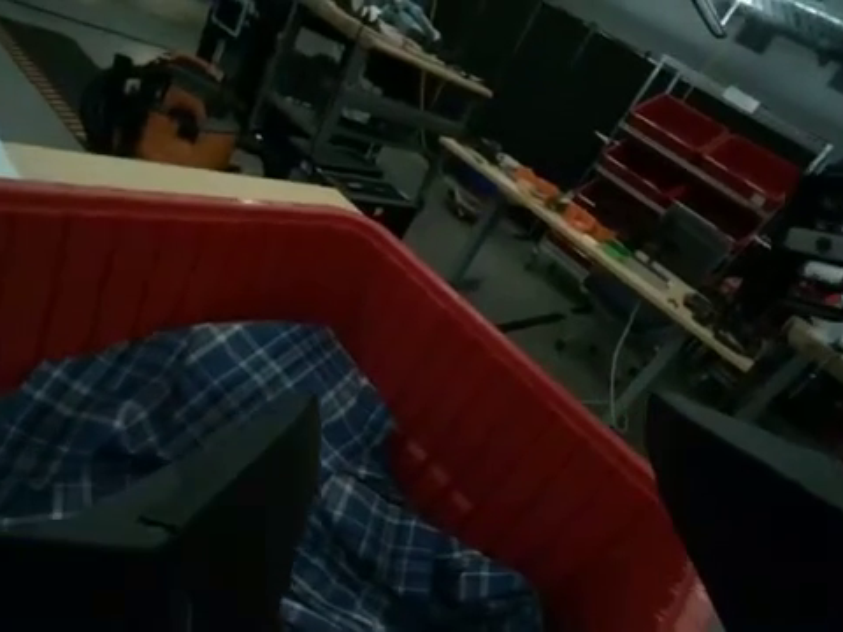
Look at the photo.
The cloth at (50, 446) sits 41.6 cm from the gripper's fingertips.
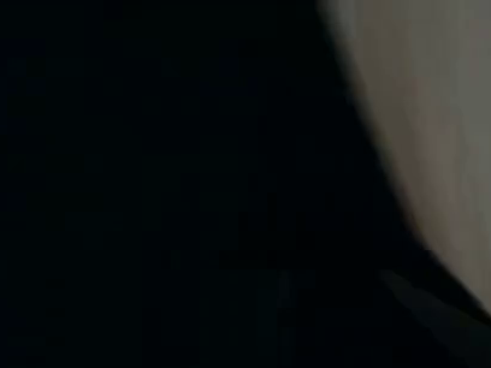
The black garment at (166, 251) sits 9.7 cm from the gripper's fingertips.
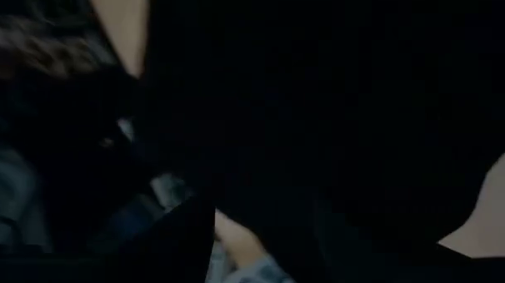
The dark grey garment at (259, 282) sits 15.8 cm from the gripper's fingertips.
